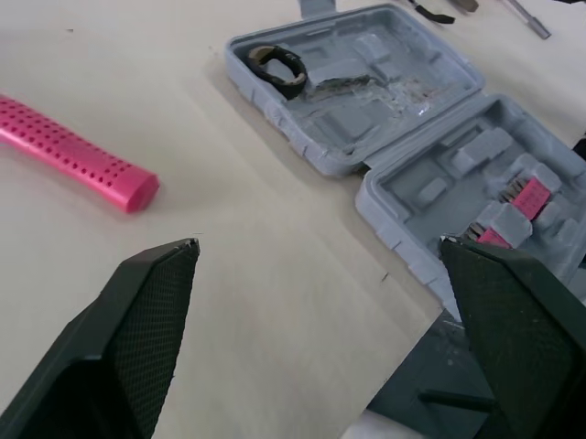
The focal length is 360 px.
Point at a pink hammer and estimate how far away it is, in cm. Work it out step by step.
Location: (126, 185)
Edge pixels: (62, 172), (80, 138)
Apparent span = sqrt((80 - 62)**2 + (172 - 138)**2) = 38 px
True span ~ 1.9 cm
Distance from the camera = focal length * true span / apparent span = 360 * 1.9 / 38 = 18.0 cm
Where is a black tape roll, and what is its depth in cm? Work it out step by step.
Location: (257, 58)
Edge pixels: (254, 48), (304, 86)
Apparent span = sqrt((304 - 254)**2 + (86 - 48)**2) = 63 px
True span ~ 4.4 cm
Distance from the camera = focal length * true span / apparent span = 360 * 4.4 / 63 = 25.1 cm
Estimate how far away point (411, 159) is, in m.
0.229
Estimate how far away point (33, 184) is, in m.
0.169
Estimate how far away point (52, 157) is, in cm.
16.5
